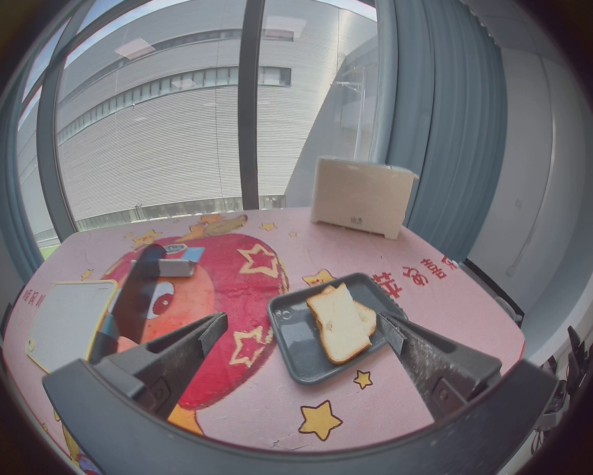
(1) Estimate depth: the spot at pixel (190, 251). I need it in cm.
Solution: 27.9cm.
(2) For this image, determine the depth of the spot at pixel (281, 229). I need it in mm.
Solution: Its depth is about 371mm.
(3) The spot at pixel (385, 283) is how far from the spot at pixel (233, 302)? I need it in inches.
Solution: Roughly 9.1in in a straight line.
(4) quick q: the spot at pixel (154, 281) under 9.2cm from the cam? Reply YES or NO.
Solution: NO
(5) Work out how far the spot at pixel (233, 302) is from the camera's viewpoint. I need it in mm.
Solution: Around 196mm.
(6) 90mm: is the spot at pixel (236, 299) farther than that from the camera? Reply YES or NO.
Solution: YES
